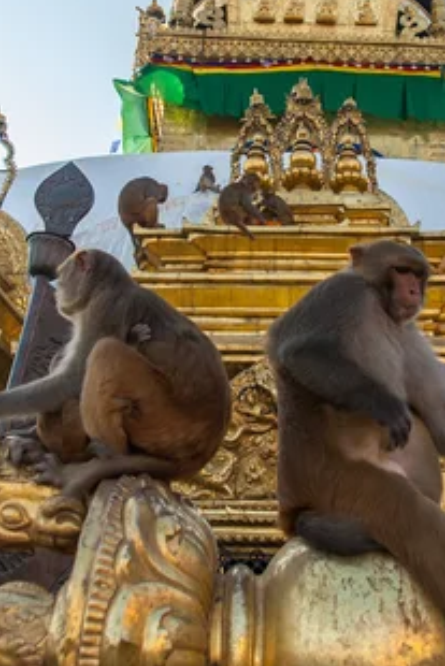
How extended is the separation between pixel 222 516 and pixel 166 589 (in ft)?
11.6

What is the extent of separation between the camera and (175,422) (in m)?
2.25

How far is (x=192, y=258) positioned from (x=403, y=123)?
9.15 m

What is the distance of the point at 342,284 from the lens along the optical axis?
2183 mm

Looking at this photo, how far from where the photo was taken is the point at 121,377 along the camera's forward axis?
2227 millimetres

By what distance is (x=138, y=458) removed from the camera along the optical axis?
82.3 inches

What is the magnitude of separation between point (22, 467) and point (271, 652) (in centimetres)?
62

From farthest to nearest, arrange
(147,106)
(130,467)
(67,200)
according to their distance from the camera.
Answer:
(147,106) → (67,200) → (130,467)

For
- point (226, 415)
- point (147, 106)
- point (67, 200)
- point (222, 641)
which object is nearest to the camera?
point (222, 641)

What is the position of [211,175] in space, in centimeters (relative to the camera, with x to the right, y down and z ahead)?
(-12, -170, 1028)

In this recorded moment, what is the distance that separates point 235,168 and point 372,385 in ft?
20.3

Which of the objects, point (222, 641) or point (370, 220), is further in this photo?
point (370, 220)

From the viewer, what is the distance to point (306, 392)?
6.50 feet

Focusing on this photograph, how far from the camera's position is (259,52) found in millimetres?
14067

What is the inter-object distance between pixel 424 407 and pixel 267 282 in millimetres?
4183

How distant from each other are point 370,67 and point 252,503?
10.4 meters

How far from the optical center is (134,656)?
1.58 metres

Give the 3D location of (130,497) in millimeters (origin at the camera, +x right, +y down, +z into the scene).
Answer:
(-161, 288, 1758)

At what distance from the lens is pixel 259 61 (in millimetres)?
14050

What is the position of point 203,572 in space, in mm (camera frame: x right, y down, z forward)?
(-31, 414, 1730)

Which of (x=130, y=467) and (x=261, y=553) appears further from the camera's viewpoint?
(x=261, y=553)

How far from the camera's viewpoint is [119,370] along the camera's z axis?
2.23m

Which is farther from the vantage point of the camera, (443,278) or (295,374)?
(443,278)
